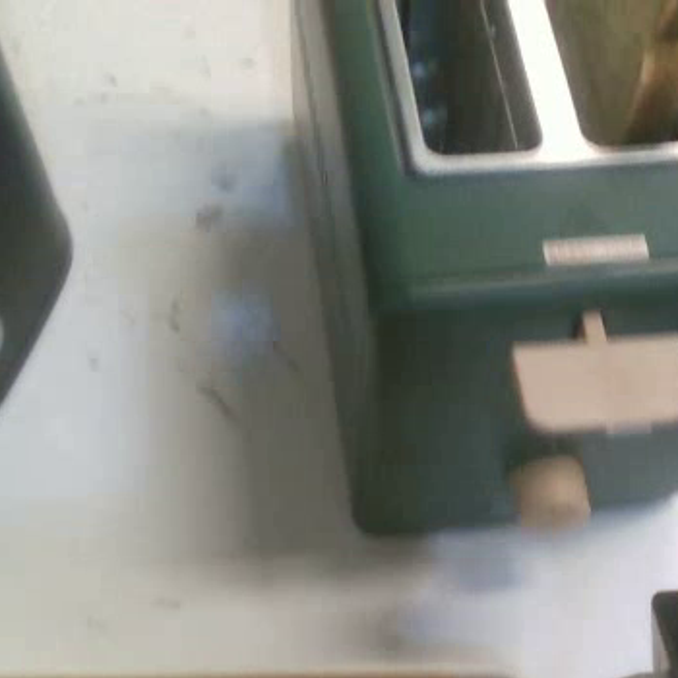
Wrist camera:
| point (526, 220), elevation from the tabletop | 161 mm |
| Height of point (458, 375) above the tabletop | 121 mm |
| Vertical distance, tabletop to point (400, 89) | 159 mm |
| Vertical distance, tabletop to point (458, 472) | 56 mm |
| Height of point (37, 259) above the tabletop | 27 mm |
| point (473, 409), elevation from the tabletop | 99 mm |
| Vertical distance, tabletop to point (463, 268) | 159 mm |
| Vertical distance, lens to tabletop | 413 mm |
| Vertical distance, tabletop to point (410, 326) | 148 mm |
